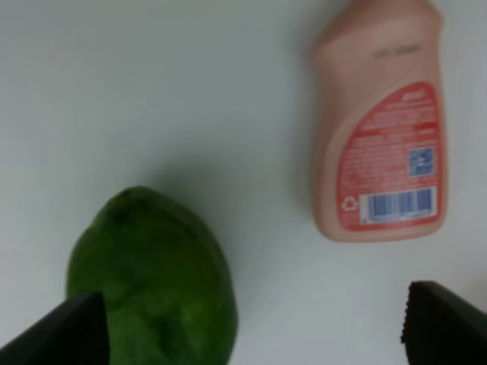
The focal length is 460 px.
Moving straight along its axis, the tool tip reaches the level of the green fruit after 3.3 centimetres.
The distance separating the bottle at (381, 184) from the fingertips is 7.7 centimetres.
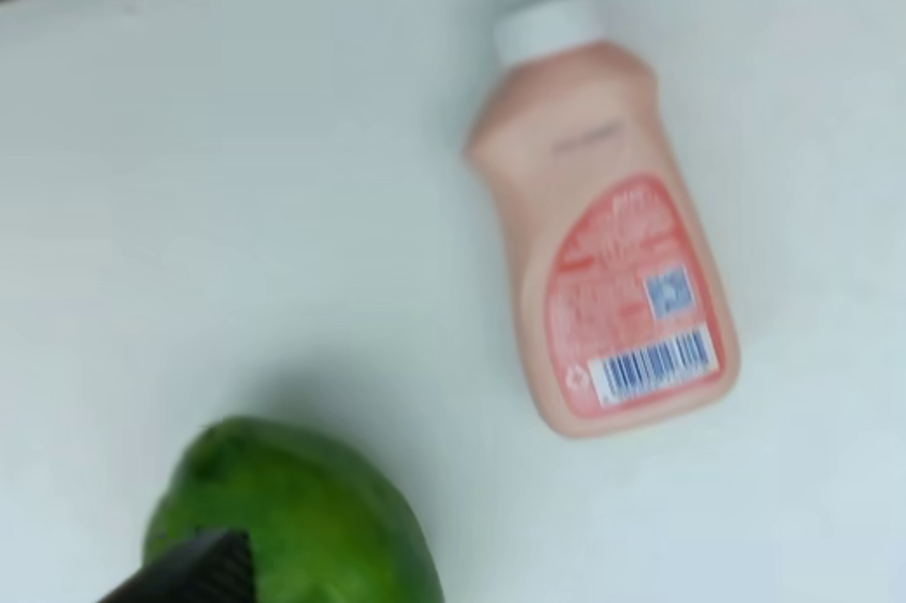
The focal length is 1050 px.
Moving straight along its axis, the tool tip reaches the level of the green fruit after 8.6 centimetres.
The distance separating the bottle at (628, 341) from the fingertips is 12.7 centimetres.
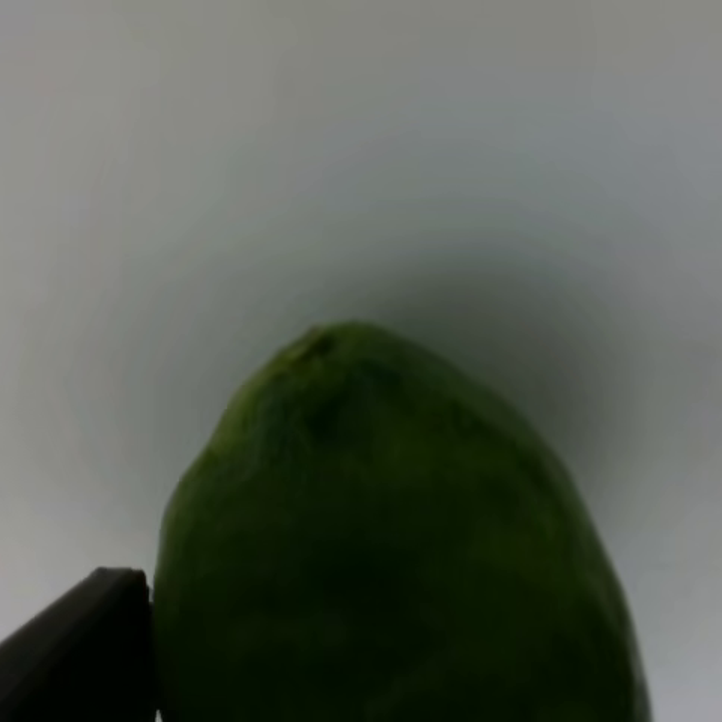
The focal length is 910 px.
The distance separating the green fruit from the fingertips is 2.9 centimetres.
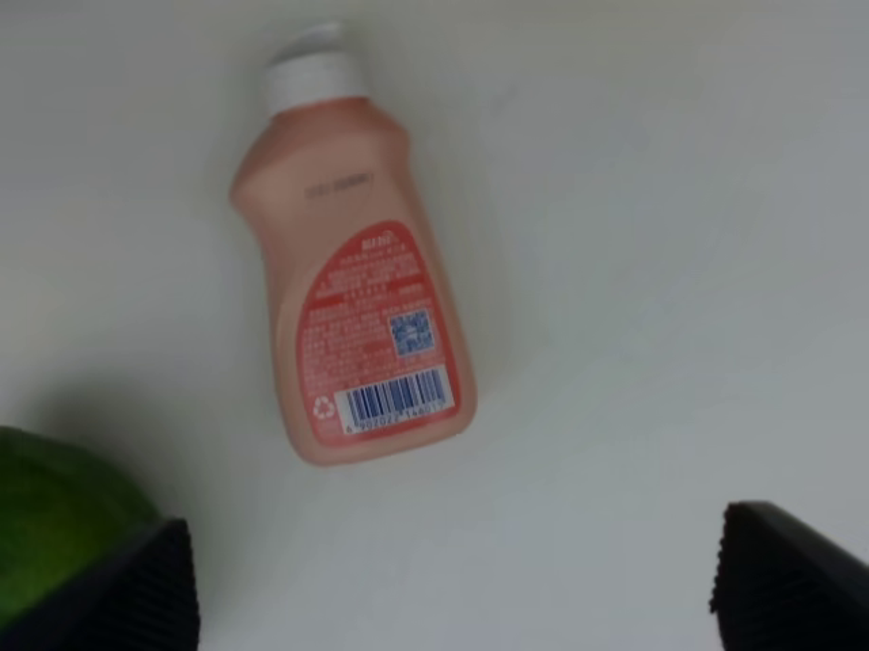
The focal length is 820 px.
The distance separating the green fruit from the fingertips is 11.5 centimetres.
